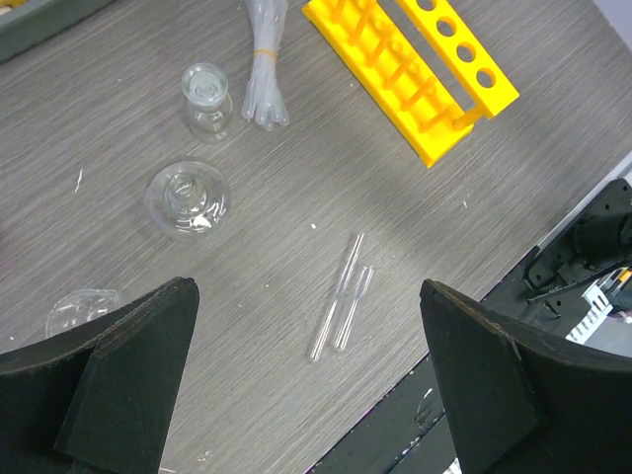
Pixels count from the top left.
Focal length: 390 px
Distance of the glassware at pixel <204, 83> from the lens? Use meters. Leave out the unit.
0.329
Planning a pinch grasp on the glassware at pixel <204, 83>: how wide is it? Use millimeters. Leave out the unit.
41
